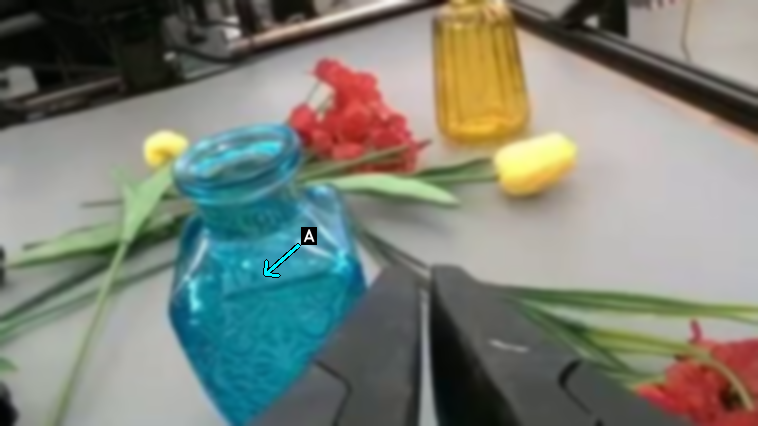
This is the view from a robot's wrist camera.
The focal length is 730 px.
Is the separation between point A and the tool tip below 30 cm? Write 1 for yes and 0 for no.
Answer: 1
